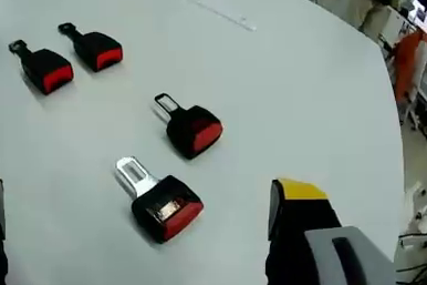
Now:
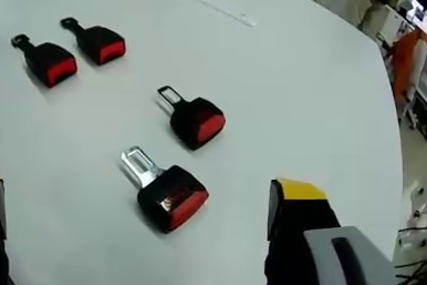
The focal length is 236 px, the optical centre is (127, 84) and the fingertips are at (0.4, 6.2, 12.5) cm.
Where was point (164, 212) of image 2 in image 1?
[158, 223]
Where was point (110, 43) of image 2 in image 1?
[107, 50]
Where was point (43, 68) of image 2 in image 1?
[39, 75]
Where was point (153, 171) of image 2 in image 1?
[148, 180]
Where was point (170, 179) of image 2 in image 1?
[165, 189]
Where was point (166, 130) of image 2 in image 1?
[162, 138]
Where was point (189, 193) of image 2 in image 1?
[184, 204]
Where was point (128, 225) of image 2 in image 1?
[123, 234]
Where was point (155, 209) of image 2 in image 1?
[149, 219]
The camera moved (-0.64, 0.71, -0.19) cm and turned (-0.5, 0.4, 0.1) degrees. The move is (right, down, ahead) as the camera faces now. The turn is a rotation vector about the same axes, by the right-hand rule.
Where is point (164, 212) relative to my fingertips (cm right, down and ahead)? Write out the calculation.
Match in image 1: (158, 223)
Lens distortion: too large to triangulate
Depth by eye ≈ 17.9 cm
Right of the camera ≈ 3.2 cm
Down from the camera ≈ 11.0 cm
From the fingertips = (right, down, depth) − fingertips = (3.2, 11.0, 17.9) − (0.4, 6.2, 12.5) = (2.8, 4.8, 5.4) cm
If I closed now, would that point be between the fingertips? no
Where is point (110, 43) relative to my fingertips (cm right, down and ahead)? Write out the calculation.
Match in image 1: (107, 50)
Lens distortion: small
With the camera's turn undone = (107, 50) rotated by (0.5, -0.4, -0.1) degrees = (105, 48)
Shift in x = 105 − 110 = -5 px, too small to triangulate
Depth by eye ≈ 35.8 cm
Right of the camera = (x − centre x) × depth / focal length = (110 − 127) × 35.8 / 236 = -2.6 cm
Down from the camera = (y − centre y) × depth / focal length = (43 − 84) × 35.8 / 236 = -6.2 cm
From the fingertips = (right, down, depth) − fingertips = (-2.6, -6.2, 35.8) − (0.4, 6.2, 12.5) = (-3.0, -12.4, 23.3) cm
If I closed now, would that point be between the fingertips? no
